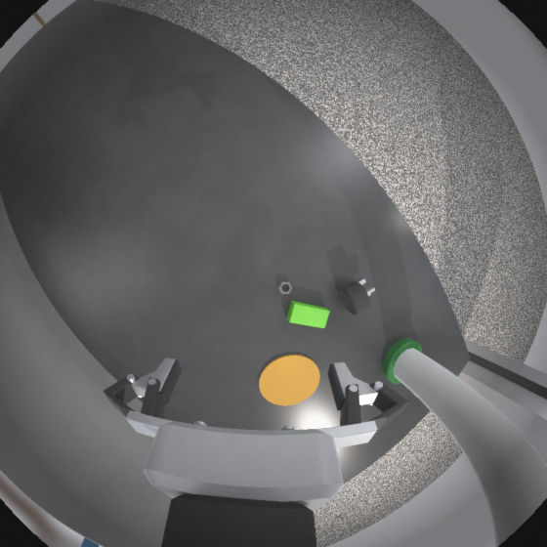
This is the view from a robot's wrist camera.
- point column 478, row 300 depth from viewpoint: 125.0 cm.
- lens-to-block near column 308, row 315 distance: 29.4 cm.
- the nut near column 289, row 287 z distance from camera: 29.6 cm.
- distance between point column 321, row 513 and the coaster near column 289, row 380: 270.5 cm.
